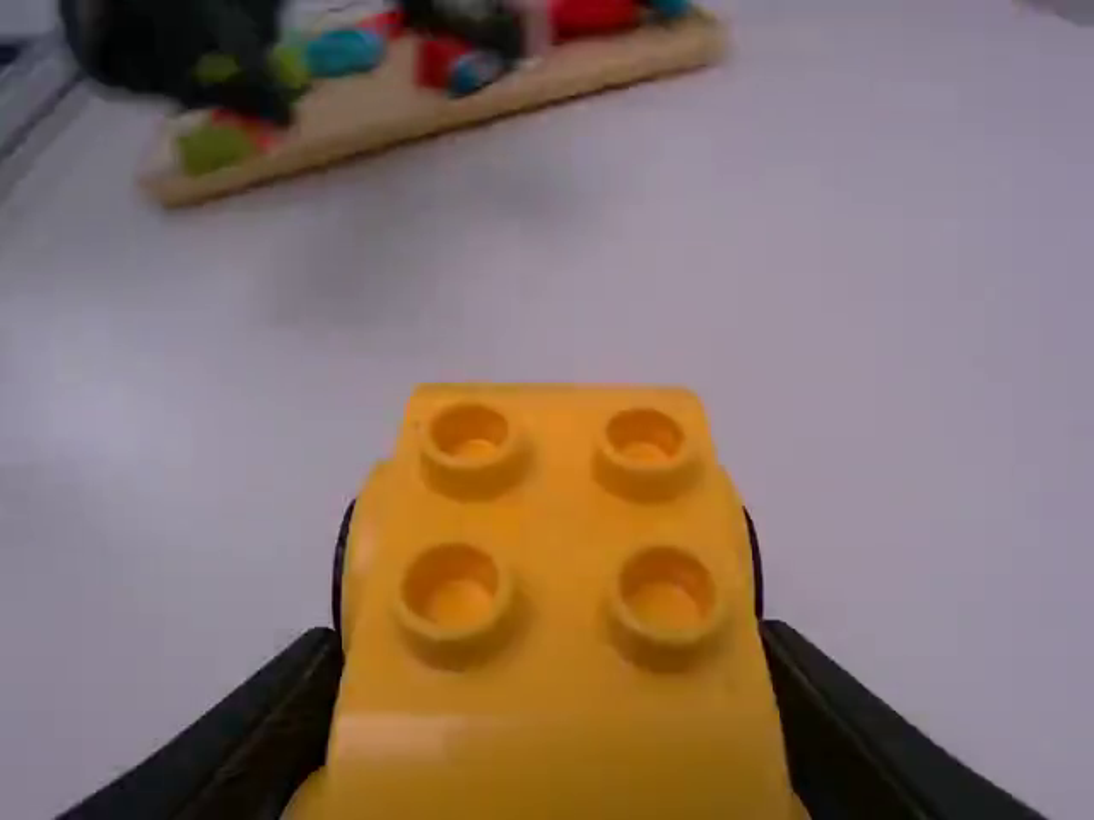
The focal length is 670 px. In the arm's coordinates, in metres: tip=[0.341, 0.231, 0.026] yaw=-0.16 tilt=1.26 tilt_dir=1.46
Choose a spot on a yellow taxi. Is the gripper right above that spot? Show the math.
Yellow taxi: pixel (554, 660)
Where the gripper would land: (554, 663)
Offset right in the picture ≈ 0.004 m
Offset up in the picture ≈ -0.013 m
Picture right, in the arm's axes = (cos(yaw), sin(yaw)) = (cos(-0.16), sin(-0.16)) = (0.987, -0.159)
Picture up, in the arm's axes = (-sin(yaw), cos(yaw)) = (0.159, 0.987)
Move = offset right · picture right + offset up · picture up = 0.004 · (0.987, -0.159) + (-0.013) · (0.159, 0.987) = (0.002, -0.013) m
New position = tip + move = (0.341, 0.231) + (0.002, -0.013) = (0.343, 0.218) m
Distance to move = √(0.002² + (-0.013)²) = 0.013 m
Lined up (within 0.02 m)? 0.013 < 0.02, so yes
